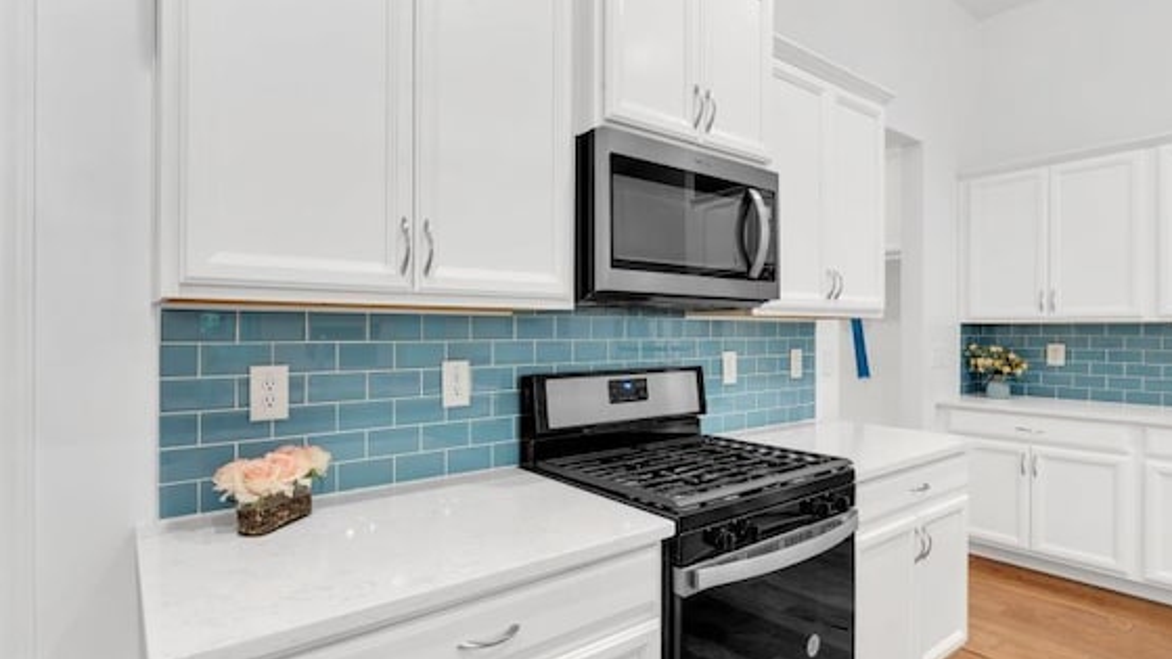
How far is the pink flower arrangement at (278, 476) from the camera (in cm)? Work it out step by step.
Edges: (214, 490), (331, 458)
Actual span ~ 23.6 cm
Span in pixels = sqrt((331 - 214)**2 + (490 - 458)**2) = 121 px
Focal length ~ 630 px
Distance = focal length * actual span / span in pixels = 630 * 23.6 / 121 = 122.9 cm
